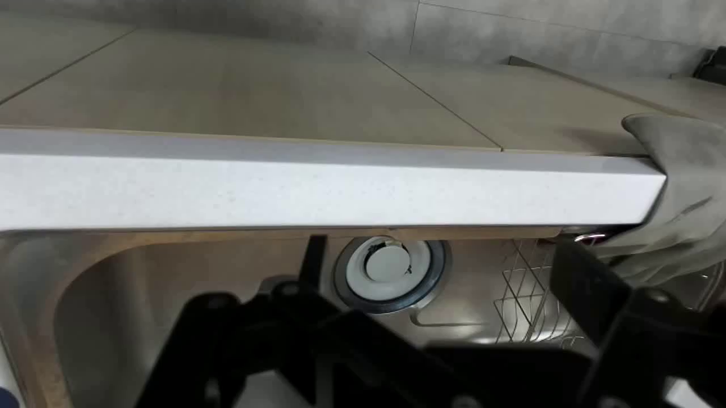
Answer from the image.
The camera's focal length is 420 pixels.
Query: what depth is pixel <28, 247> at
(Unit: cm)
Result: Close to 31.0 cm.
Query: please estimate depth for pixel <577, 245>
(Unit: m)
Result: Somewhere near 0.147 m.
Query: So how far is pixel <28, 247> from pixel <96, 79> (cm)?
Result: I get 18.5 cm.
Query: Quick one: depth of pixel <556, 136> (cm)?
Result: The camera is 47.0 cm from pixel <556, 136>.
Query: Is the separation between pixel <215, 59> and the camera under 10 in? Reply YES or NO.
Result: NO
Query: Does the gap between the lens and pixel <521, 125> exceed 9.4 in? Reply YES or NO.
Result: YES
